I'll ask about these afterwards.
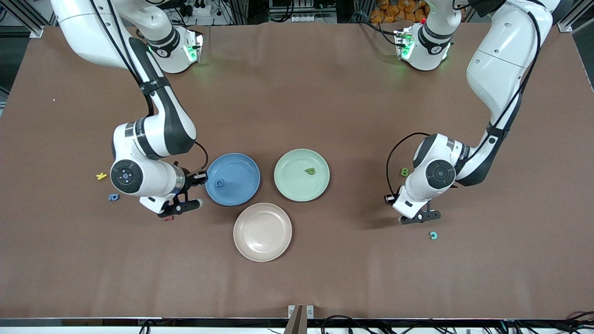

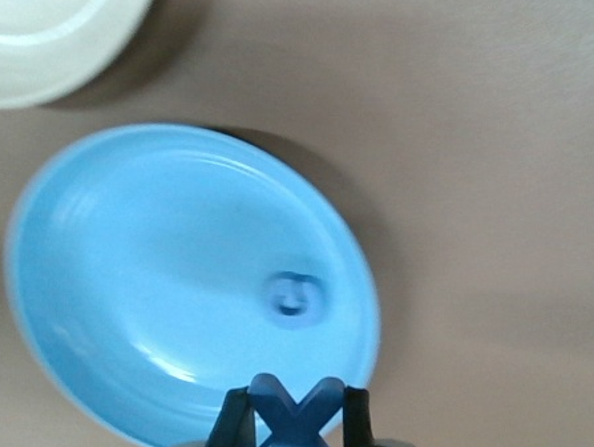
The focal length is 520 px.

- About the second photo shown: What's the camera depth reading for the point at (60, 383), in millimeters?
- The point at (60, 383) sits 307 mm from the camera.
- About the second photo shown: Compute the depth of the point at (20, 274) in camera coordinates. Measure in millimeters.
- Relative to the camera, the point at (20, 274) sits at a depth of 289 mm.
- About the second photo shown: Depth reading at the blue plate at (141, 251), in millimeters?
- Looking through the camera, the blue plate at (141, 251) is about 287 mm away.
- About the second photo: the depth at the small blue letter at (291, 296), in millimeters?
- The distance between the lens and the small blue letter at (291, 296) is 276 mm.
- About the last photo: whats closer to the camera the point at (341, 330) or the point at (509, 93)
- Weighing the point at (341, 330) against the point at (509, 93) for camera distance, the nearer is the point at (509, 93).
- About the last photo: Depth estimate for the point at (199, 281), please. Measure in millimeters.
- The range from the camera to the point at (199, 281) is 286 mm.
